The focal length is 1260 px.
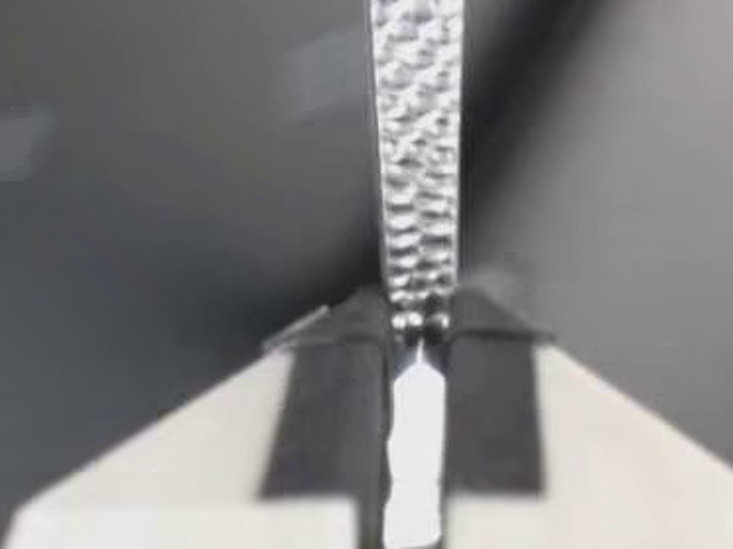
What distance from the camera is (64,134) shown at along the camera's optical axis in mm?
313

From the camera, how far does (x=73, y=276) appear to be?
32.4 centimetres

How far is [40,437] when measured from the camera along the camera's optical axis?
1.093 feet

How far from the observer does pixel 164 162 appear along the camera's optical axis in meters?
0.322

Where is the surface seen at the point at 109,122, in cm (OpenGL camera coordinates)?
(-6.4, 3.8, -31.5)

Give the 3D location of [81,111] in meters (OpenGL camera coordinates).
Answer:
(-0.070, 0.040, -0.313)

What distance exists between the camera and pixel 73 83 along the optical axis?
1.018 feet

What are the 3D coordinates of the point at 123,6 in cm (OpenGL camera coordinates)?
(-5.9, 6.5, -30.9)

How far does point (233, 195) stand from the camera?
1.076 feet

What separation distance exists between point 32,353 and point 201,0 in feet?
0.327

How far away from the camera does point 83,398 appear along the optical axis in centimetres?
33.3

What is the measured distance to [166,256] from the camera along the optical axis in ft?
1.079

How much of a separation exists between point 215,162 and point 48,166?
1.64 inches

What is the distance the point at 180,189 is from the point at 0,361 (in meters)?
0.064

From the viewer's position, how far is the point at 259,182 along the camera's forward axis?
1.080 ft
